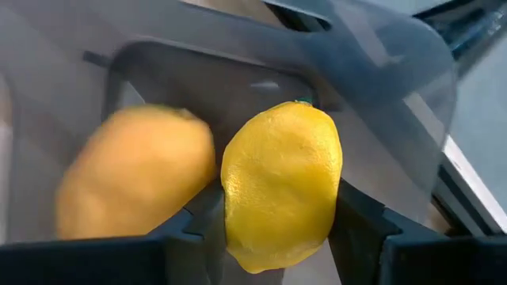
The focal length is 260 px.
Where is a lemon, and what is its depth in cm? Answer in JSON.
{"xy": [282, 162], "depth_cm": 8.5}
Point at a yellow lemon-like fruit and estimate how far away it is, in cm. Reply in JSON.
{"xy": [141, 169], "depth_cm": 8.9}
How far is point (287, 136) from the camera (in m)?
0.085
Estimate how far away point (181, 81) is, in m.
0.142
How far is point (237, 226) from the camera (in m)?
0.087
